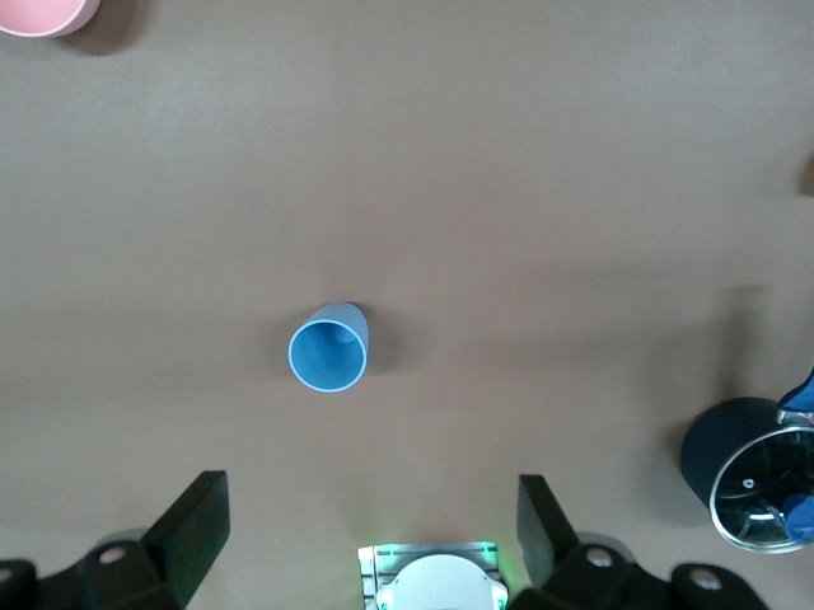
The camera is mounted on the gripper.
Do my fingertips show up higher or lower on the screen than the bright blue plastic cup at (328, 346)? Lower.
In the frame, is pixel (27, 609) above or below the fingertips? Below.
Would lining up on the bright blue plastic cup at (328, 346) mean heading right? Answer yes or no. No.
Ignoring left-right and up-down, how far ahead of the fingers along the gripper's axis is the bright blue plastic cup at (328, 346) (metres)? 0.412
